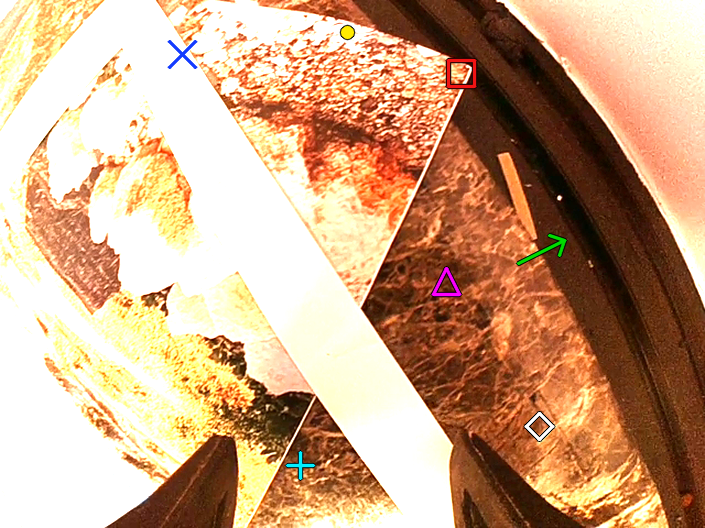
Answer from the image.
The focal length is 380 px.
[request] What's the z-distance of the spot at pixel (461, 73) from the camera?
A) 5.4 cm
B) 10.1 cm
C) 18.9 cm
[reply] B)
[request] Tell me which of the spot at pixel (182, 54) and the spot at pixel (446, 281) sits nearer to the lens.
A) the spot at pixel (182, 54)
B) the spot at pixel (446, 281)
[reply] B)
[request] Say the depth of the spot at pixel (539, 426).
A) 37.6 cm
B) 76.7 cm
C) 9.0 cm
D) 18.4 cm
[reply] C)
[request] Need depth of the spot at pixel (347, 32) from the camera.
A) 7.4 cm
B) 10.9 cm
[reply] B)
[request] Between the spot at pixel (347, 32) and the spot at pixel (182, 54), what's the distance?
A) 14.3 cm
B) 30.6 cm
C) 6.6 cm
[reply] C)
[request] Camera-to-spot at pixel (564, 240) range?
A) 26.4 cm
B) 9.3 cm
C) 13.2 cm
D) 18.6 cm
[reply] B)
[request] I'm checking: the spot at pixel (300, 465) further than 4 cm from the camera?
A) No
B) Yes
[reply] B)
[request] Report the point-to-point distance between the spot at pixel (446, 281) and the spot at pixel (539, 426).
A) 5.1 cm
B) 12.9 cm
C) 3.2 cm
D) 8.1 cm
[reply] A)
